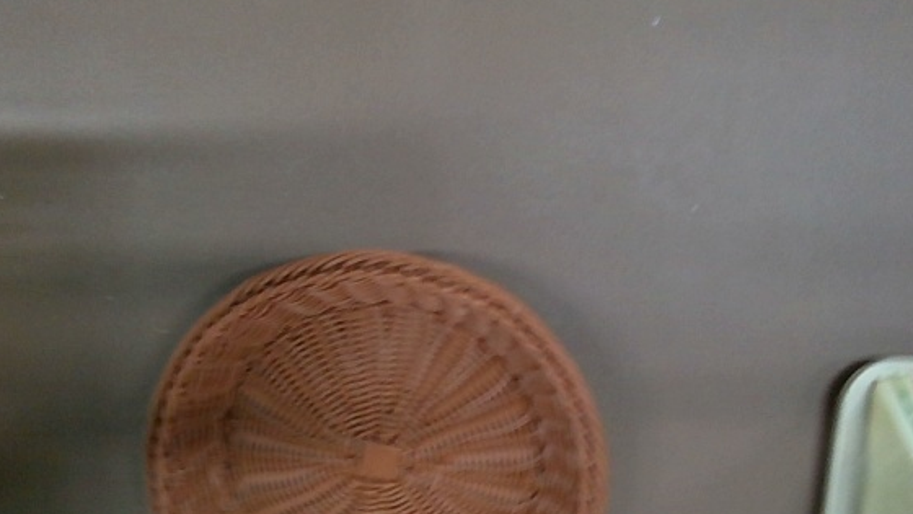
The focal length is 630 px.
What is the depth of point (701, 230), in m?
0.425
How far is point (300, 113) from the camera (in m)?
0.410
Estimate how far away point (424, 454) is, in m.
0.439
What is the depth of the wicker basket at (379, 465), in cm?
39.8
